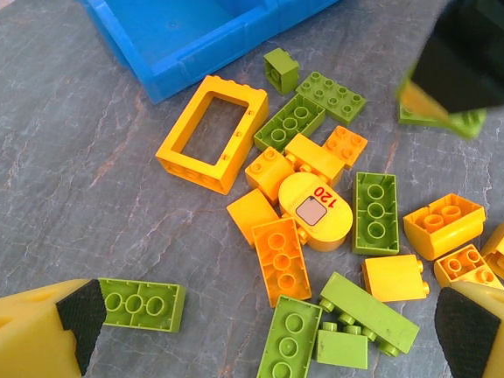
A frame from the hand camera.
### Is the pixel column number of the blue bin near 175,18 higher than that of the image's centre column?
no

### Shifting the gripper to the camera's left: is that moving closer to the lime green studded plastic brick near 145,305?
yes

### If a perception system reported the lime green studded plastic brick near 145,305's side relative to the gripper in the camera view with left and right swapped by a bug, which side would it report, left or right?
right

